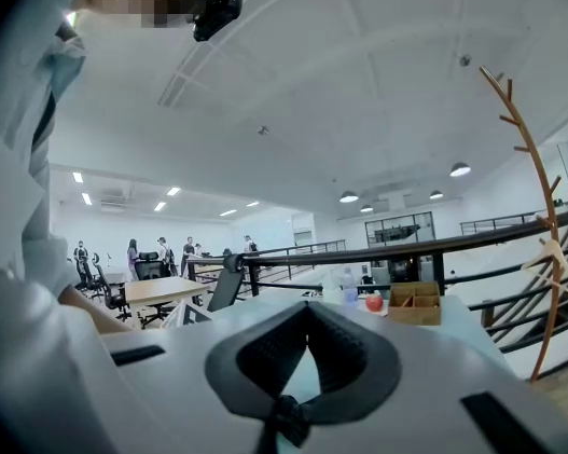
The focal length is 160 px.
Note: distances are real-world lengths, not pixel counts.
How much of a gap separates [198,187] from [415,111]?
478.8 cm

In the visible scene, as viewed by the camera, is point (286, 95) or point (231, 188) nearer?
point (286, 95)

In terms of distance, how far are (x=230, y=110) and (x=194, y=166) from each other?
122.5cm

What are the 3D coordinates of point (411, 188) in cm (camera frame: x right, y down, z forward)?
(507.6, -155.5, 520.9)

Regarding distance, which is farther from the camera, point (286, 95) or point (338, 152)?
point (338, 152)

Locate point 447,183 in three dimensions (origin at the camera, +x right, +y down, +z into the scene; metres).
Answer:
(6.233, -1.637, 4.233)

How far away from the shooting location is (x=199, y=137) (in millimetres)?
2749

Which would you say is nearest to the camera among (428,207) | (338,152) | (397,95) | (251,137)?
(397,95)

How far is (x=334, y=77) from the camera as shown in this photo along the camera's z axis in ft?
6.534

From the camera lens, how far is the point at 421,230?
510.1 centimetres

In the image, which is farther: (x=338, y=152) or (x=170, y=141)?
(x=338, y=152)

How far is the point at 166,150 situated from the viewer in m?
2.367

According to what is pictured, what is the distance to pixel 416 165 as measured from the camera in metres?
4.254

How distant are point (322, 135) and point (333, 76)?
5.129 feet

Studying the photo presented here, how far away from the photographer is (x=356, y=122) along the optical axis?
3.007 m

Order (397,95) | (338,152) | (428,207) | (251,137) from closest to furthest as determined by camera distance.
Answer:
(397,95)
(251,137)
(338,152)
(428,207)

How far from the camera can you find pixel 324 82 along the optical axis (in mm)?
2125

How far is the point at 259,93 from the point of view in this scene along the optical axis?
7.588 ft

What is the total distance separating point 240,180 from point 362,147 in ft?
10.870

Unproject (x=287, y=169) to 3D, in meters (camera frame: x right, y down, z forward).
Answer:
(0.067, -1.631, 4.480)

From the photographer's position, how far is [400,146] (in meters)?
3.531

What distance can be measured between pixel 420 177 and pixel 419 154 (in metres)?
1.692

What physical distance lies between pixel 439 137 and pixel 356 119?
260.2cm
